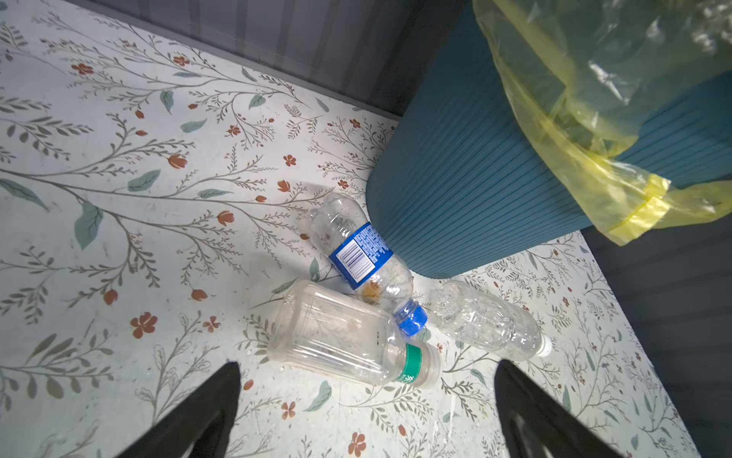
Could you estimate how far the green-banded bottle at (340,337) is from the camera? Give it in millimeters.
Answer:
198 mm
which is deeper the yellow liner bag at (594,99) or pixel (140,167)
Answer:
pixel (140,167)
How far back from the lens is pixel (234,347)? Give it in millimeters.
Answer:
215 mm
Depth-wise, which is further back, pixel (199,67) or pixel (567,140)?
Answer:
pixel (199,67)
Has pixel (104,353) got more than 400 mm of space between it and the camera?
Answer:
no
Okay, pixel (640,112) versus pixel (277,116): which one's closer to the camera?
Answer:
pixel (640,112)
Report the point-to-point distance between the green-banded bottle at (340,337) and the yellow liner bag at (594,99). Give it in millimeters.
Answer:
200 mm
